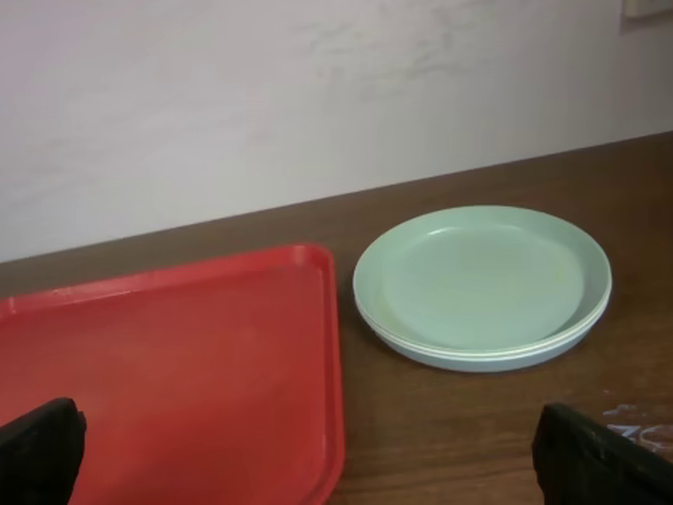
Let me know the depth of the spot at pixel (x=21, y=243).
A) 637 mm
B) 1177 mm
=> A)
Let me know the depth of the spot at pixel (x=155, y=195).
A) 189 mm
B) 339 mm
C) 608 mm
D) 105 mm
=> C)
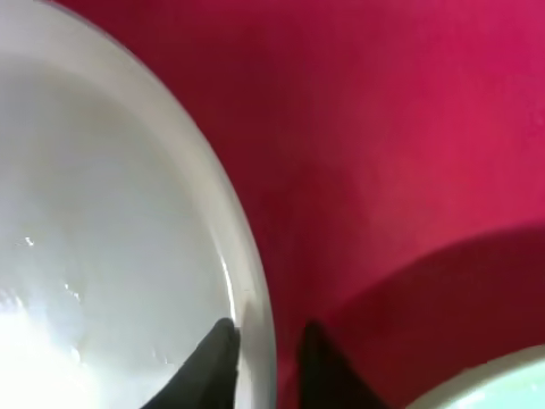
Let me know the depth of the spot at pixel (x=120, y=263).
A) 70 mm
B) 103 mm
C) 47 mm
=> B)
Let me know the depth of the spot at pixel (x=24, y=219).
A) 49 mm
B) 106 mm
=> B)
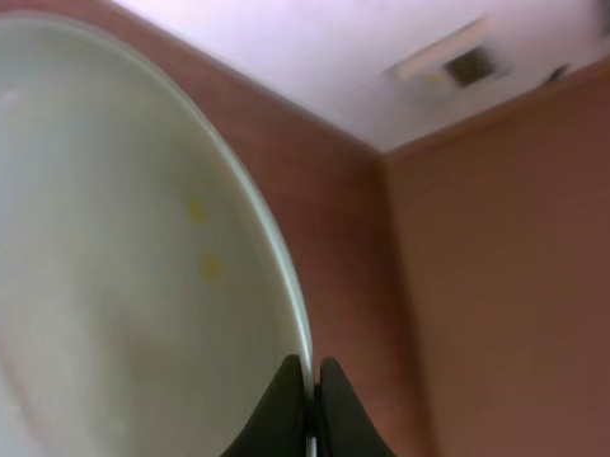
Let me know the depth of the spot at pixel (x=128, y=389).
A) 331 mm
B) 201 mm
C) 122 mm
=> C)
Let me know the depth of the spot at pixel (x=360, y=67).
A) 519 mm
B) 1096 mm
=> A)
